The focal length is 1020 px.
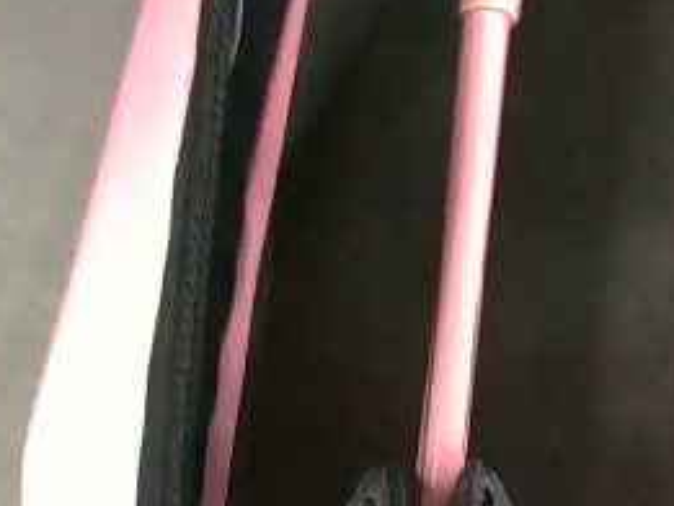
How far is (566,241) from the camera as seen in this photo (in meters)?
0.249

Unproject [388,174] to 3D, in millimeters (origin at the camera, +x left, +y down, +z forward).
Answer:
(-13, -18, 239)

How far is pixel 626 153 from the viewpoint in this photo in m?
0.251

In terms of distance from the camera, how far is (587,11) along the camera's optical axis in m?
0.249

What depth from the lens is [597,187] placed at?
0.251 metres

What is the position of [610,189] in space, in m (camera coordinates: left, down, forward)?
(-0.069, -0.016, 0.251)

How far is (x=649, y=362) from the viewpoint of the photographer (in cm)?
25.0

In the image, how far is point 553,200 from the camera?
0.250 metres

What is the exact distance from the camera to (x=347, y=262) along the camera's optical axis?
237 mm

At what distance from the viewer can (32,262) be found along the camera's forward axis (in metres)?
0.276

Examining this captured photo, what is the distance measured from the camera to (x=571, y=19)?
25.0 centimetres

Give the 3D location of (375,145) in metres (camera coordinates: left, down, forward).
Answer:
(-0.010, -0.024, 0.239)
